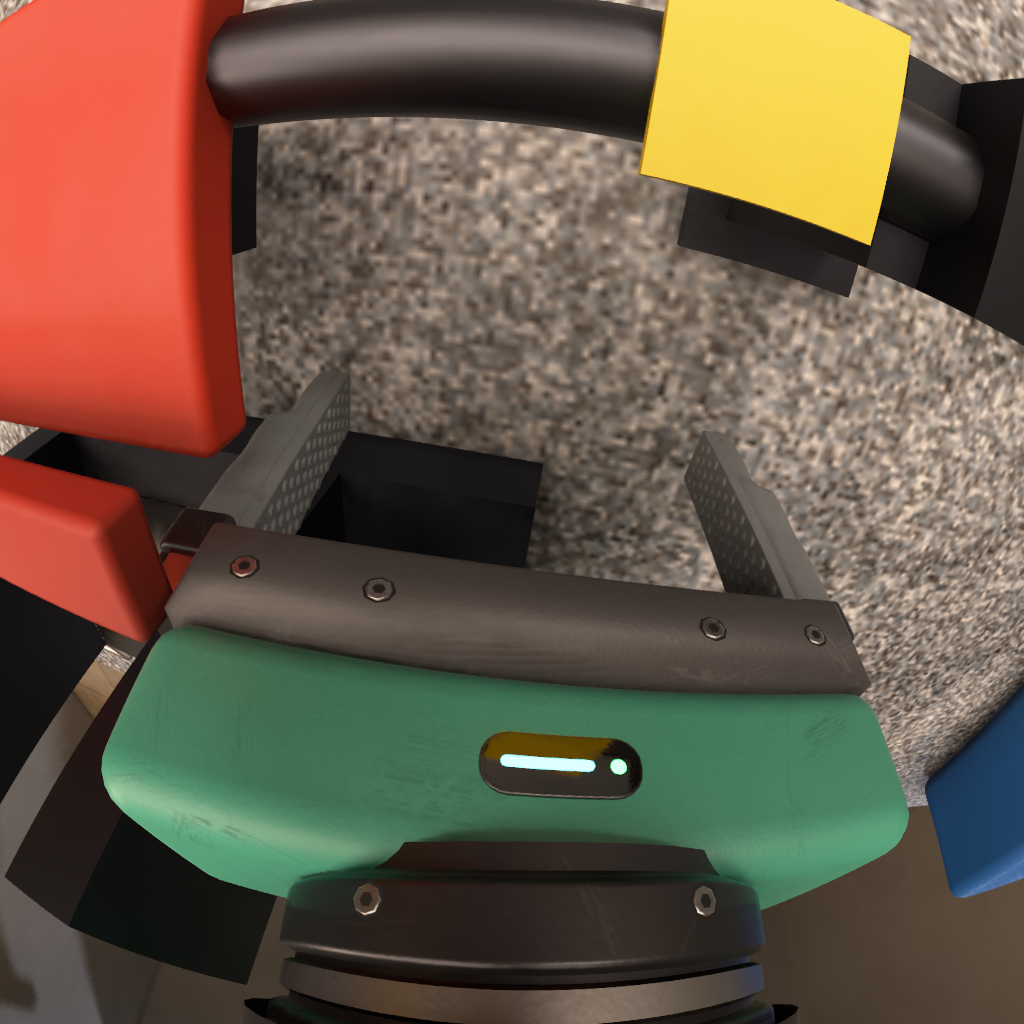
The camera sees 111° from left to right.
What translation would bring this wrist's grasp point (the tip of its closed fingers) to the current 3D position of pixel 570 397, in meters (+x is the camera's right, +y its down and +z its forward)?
(0.016, -0.014, 0.023)

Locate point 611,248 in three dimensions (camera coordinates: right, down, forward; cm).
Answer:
(3.2, -8.4, 15.3)

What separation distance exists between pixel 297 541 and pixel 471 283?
122 millimetres

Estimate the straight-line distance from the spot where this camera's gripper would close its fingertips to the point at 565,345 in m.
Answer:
0.04

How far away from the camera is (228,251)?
0.226ft

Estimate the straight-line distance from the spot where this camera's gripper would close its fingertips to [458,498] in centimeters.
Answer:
3.7

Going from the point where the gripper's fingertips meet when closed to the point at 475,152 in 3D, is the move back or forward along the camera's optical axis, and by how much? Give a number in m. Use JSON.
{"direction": "back", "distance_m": 0.022}

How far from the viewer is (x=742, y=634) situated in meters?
0.08

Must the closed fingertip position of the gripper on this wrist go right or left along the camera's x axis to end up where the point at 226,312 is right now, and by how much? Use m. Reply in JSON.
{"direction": "left", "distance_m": 0.051}

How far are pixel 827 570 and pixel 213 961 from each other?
0.928 feet

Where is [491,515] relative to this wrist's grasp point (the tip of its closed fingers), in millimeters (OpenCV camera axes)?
(-12, 28, 20)

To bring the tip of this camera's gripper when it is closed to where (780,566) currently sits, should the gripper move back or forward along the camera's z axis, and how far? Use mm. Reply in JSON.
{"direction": "back", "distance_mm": 50}

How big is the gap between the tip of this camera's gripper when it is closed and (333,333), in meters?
0.08

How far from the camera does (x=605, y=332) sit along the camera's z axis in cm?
17.0

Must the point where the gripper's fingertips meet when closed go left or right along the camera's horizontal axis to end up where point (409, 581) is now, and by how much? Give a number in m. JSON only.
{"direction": "left", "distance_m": 0.019}

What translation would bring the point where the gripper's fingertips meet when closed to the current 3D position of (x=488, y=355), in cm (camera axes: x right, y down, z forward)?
(-1.3, -2.8, 1.8)

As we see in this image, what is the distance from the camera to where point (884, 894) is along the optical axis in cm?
175.0

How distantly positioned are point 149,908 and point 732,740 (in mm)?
130

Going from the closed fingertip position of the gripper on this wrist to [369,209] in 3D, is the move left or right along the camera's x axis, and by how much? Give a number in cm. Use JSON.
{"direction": "left", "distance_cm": 5.3}

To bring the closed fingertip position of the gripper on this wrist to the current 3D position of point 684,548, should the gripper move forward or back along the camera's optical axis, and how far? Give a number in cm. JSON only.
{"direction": "forward", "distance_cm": 5.4}
